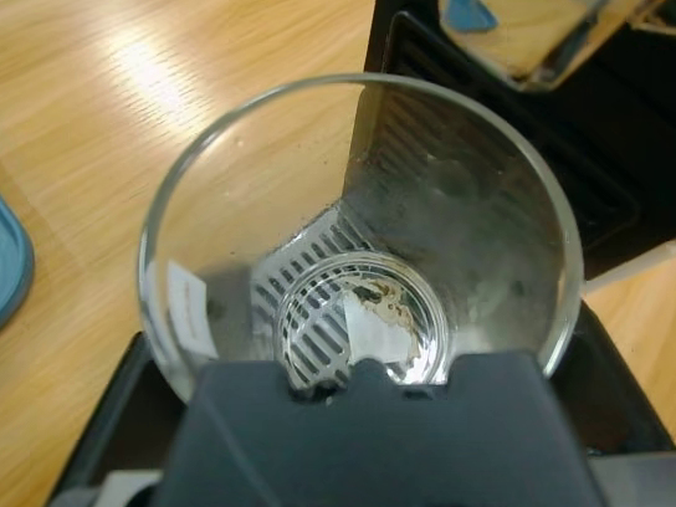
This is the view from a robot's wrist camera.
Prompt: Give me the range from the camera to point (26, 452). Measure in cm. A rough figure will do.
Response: 13cm

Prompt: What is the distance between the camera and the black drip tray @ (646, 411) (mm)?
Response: 64mm

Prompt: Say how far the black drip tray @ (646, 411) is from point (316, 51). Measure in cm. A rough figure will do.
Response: 25cm

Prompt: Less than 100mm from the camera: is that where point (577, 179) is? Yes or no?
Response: yes

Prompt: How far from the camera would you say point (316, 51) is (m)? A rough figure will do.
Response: 0.24m

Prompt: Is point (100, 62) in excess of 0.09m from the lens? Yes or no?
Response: yes

